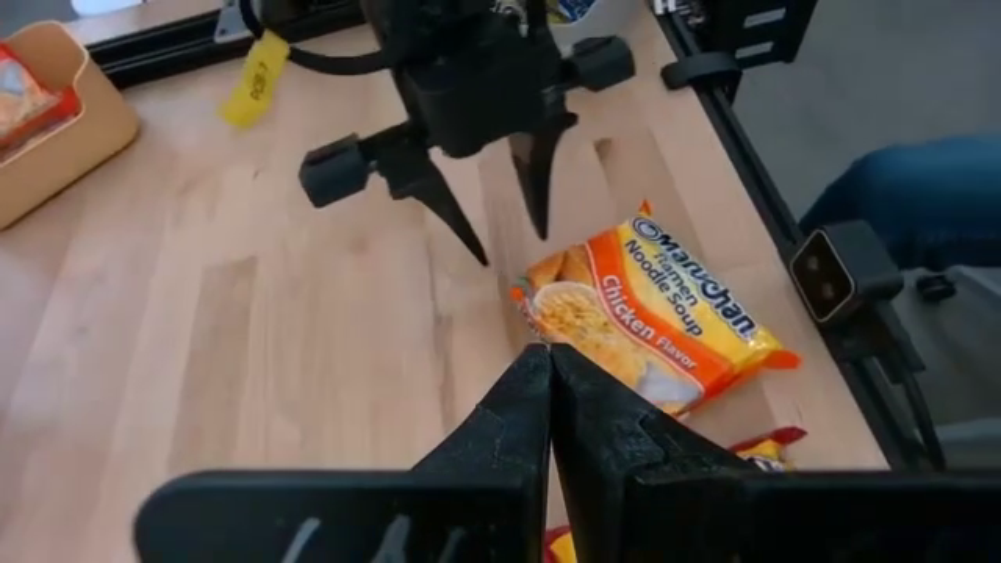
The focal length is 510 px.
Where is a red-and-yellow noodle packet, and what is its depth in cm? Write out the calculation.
Location: (620, 297)
Opposite edges: (569, 247), (717, 395)
Span in the image = √((717 − 569)² + (395 − 247)²) = 209 px
Real span ≈ 11.9 cm
Distance = focal length × real span / span in the image = 510 × 11.9 / 209 = 29.0 cm
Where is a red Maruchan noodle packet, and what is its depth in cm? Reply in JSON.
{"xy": [762, 451], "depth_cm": 24.0}
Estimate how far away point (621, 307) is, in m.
0.29
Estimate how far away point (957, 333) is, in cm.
105.2
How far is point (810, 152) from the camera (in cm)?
131.2
